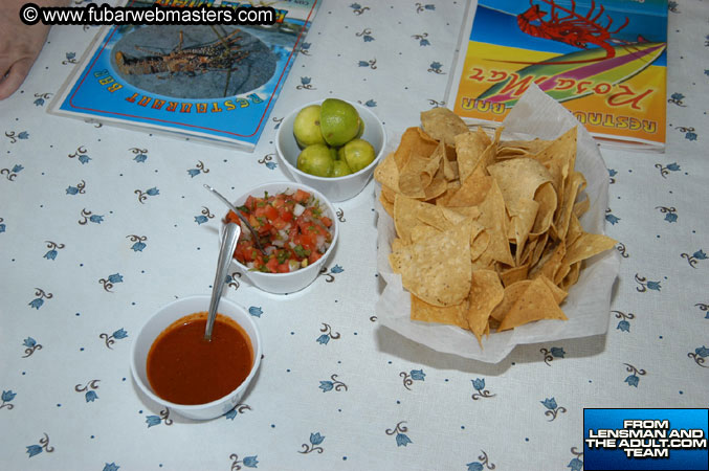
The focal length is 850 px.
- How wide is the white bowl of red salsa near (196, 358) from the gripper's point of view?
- 11.7 cm
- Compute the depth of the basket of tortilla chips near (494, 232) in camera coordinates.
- 74.4 cm
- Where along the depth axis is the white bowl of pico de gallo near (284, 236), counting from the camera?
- 81.6 cm
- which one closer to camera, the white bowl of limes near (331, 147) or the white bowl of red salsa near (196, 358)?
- the white bowl of red salsa
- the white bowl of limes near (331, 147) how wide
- 11.2 cm
